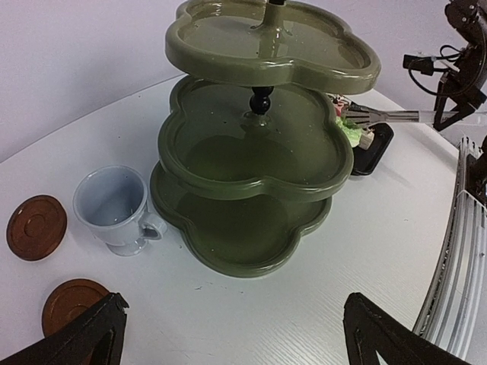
Operator: Is the pixel column number of the cup lower than that of the image's centre column?
Robot: yes
Operator: Is the gripper's left side, from the camera's view, the side facing the cup?
Robot: yes
